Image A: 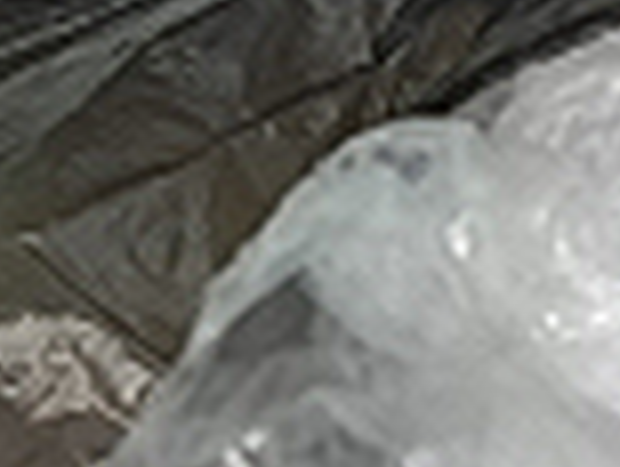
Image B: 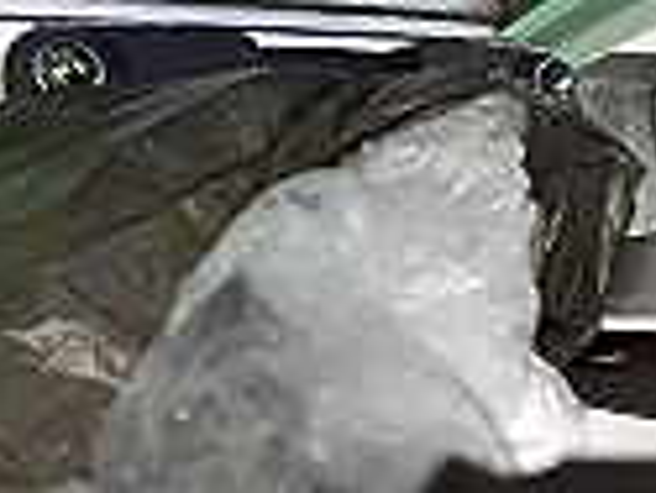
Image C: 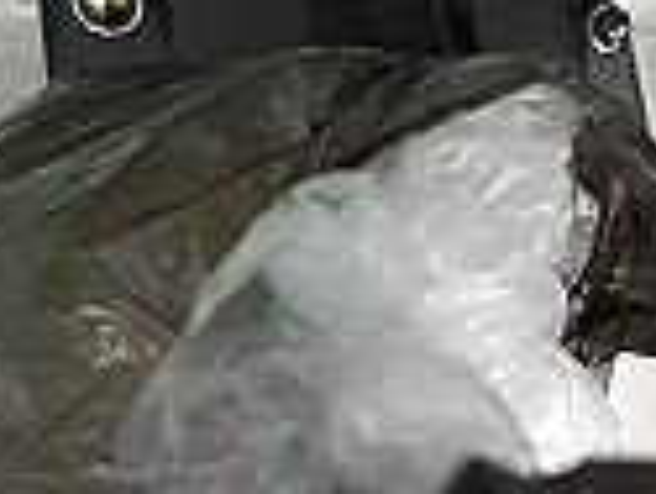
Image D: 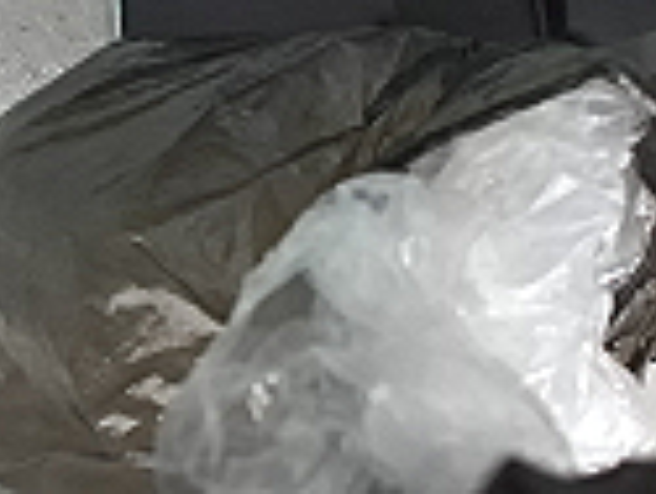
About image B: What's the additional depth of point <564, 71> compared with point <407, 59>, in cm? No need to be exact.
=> That's about 12 centimetres.
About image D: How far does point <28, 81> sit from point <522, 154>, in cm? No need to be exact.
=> Around 56 centimetres.
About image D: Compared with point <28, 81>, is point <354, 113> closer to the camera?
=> yes
